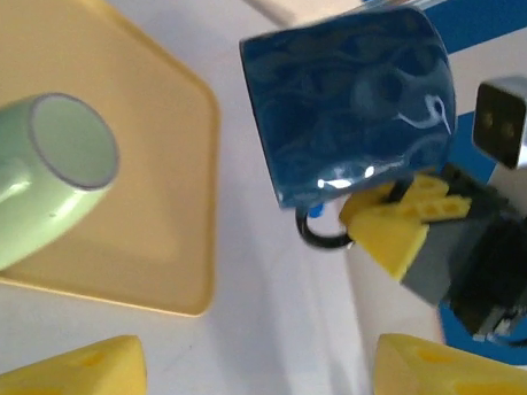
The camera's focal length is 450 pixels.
Where does the mug at <36, 163> sit laterally compared with the fingertips? Answer: 104mm to the left
how far to strafe and how far to raise or lower to aim at the tray at <46, 35> Answer: 173mm to the left / 26mm up
Along the gripper's pointing direction, would the mug at <36, 163> lie beyond a 190mm advance? (Y/N) Answer: N
How far ahead of your fingertips is the tray at <46, 35>, counting only the way the gripper faces? Answer: 316mm
